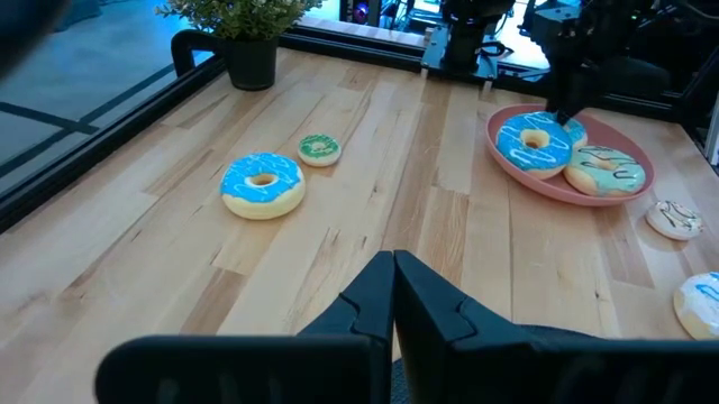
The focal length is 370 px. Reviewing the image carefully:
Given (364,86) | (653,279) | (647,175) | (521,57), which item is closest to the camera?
(653,279)

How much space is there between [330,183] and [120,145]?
25.9 centimetres

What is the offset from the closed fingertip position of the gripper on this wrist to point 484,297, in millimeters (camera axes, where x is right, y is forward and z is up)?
(99, 213, -63)

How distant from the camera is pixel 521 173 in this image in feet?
1.36

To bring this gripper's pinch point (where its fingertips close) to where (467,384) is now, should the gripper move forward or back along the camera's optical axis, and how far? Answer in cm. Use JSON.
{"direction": "back", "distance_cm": 5.8}

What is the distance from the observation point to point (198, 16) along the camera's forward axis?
1.505ft

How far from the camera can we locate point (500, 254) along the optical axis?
36.0cm

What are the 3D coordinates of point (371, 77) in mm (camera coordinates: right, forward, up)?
(16, 628, 221)

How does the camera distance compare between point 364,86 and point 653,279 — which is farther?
point 364,86

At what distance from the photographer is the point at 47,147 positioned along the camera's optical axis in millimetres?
1825

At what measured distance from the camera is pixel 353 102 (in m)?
0.56

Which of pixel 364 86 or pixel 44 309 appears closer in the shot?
pixel 44 309

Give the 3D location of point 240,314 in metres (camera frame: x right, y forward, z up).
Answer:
(-0.097, 0.292, -0.088)

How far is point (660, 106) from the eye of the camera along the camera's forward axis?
23.52 inches

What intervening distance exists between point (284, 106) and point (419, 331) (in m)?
0.51

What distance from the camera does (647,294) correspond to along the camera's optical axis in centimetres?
33.9

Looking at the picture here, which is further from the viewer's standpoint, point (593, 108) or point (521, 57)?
point (521, 57)

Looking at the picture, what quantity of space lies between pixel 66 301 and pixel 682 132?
32.51 inches

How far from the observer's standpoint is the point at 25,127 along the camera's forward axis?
192.9 cm

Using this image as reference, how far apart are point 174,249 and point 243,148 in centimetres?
16.4

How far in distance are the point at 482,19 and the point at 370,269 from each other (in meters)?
0.59

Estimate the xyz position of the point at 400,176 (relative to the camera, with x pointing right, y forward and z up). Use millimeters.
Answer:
(46, 437, 35)

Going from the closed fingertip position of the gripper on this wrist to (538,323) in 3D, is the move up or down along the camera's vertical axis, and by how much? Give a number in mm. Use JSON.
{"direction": "down", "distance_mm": 81}

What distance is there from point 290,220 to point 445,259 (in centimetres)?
15.9

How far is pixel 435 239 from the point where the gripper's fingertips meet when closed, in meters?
0.27

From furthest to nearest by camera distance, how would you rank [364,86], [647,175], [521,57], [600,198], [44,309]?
1. [521,57]
2. [364,86]
3. [647,175]
4. [600,198]
5. [44,309]

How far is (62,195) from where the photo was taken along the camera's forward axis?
368 millimetres
